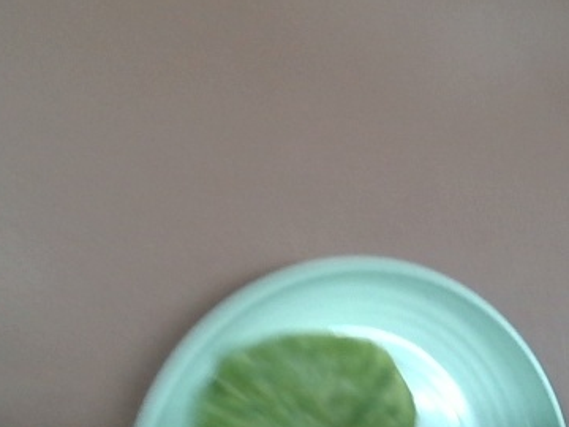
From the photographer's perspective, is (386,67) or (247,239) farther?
(386,67)

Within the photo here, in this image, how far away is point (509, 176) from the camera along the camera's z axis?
318 mm

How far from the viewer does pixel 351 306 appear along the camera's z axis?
277 mm

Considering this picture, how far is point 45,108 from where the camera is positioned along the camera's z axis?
276 mm

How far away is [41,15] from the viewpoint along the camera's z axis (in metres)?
0.28

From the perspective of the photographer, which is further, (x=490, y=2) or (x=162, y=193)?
(x=490, y=2)

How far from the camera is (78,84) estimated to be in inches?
11.07

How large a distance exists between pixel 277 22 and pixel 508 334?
0.19 meters

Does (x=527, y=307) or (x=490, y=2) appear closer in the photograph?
(x=527, y=307)

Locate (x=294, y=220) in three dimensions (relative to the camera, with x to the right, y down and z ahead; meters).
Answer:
(0.005, 0.004, 0.288)

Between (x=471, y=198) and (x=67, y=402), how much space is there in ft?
0.70

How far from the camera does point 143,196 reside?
0.28 metres

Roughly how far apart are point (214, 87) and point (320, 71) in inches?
2.09

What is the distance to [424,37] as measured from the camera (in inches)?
12.74

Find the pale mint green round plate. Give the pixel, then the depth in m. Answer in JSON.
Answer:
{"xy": [497, 391], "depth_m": 0.281}

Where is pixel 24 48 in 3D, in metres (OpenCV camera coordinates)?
(-0.114, -0.072, 0.280)

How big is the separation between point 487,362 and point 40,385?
0.20 meters

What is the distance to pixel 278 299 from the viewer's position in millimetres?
268
